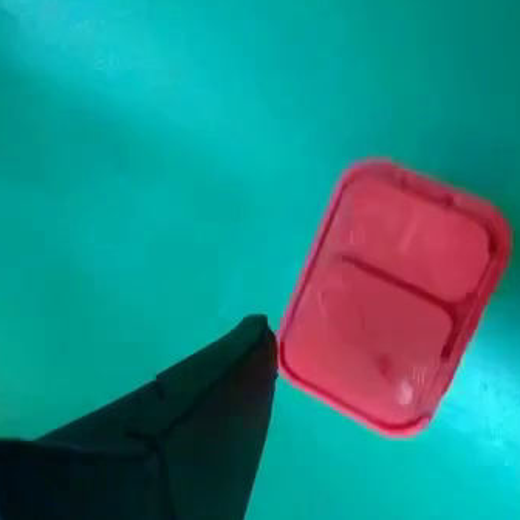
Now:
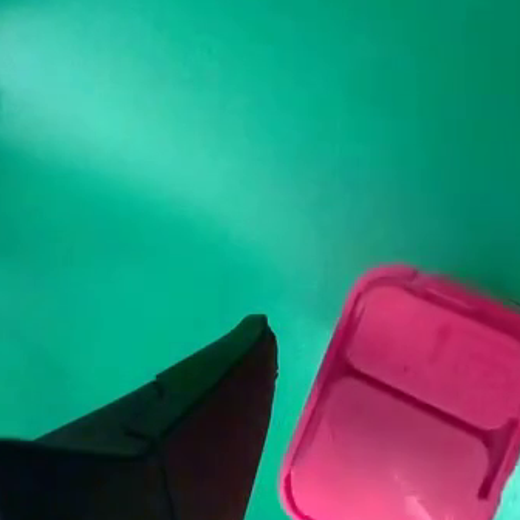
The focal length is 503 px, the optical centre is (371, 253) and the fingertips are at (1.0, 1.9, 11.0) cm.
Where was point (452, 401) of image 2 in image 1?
[421, 277]
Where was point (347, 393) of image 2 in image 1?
[334, 270]
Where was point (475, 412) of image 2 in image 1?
[441, 286]
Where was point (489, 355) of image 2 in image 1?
[454, 236]
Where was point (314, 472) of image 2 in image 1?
[305, 339]
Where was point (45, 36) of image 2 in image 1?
out of view
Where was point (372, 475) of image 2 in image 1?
[352, 341]
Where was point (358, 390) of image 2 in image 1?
[343, 268]
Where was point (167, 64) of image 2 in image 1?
out of view
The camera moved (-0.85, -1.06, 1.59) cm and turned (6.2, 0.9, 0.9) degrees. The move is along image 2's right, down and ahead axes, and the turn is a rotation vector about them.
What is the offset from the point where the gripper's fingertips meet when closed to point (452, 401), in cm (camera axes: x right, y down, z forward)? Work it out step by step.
In image 1: (421, 277)
Lens distortion: small
With the camera's turn undone = (421, 277) rotated by (-6.2, -0.9, -0.9) degrees = (414, 331)
Parallax in y = 331 - 401 = -70 px
Pixels from centre = 331 - 253 = 78 px
Depth = (focal length * move down - pixels from centre * move ahead) / parallax = (503 * (-1.06) - 78 * 1.59) / (-70) = (-533.18 - 124.02) / (-70) = -657.2 / (-70) = 9.4 cm
Right of the camera = (x - centre x) * depth / focal length = (452 - 371) * 9.4 / 503 = 1.5 cm
Down from the camera = (y - centre y) * depth / focal length = (401 - 253) * 9.4 / 503 = 2.8 cm
From the fingertips = (right, down, depth) - fingertips = (1.5, 2.8, 9.4) - (1.0, 1.9, 11.0) = (0.5, 0.9, -1.6) cm
Between the fingers? yes
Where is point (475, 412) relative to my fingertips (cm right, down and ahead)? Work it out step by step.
In image 1: (441, 286)
Lens distortion: small
With the camera's turn undone = (441, 286) rotated by (-6.2, -0.9, -0.9) degrees = (435, 340)
Parallax in y = 340 - 412 = -72 px
Pixels from centre = 340 - 253 = 87 px
Depth = (focal length * move down - pixels from centre * move ahead) / parallax = (503 * (-1.06) - 87 * 1.59) / (-72) = (-533.18 - 138.33) / (-72) = -671.51 / (-72) = 9.3 cm
Right of the camera = (x - centre x) * depth / focal length = (475 - 371) * 9.3 / 503 = 1.9 cm
Down from the camera = (y - centre y) * depth / focal length = (412 - 253) * 9.3 / 503 = 2.9 cm
From the fingertips = (right, down, depth) - fingertips = (1.9, 2.9, 9.3) - (1.0, 1.9, 11.0) = (0.9, 1.0, -1.7) cm
Between the fingers? yes
